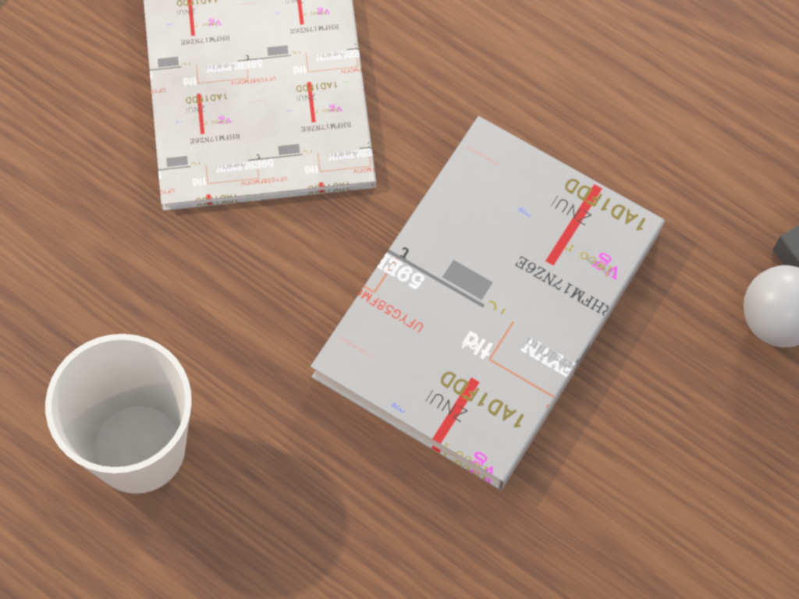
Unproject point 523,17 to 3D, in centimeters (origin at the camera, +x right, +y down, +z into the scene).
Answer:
(7.6, -17.4, 114.2)

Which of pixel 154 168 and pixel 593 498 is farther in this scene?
pixel 154 168

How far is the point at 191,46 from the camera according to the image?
1121 mm

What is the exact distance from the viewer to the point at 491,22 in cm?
114.0

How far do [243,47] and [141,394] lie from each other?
0.752 ft

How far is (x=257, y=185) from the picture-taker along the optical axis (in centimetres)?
108.9

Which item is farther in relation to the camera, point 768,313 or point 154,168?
point 154,168

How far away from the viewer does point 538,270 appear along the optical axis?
106.2 cm

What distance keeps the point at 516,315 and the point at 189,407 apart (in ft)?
0.667

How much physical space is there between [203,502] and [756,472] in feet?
1.022

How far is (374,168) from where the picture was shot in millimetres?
1095

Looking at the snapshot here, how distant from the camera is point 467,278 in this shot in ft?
3.475

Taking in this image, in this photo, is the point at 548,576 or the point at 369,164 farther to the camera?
the point at 369,164

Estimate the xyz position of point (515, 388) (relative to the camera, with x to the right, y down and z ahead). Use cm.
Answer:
(6.5, 5.0, 103.6)

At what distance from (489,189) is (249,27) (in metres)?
0.182

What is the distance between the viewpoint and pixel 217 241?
3.565 ft

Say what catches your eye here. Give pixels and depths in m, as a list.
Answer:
- cup [122, 411]: 1.045 m

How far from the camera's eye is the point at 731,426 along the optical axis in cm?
105.1
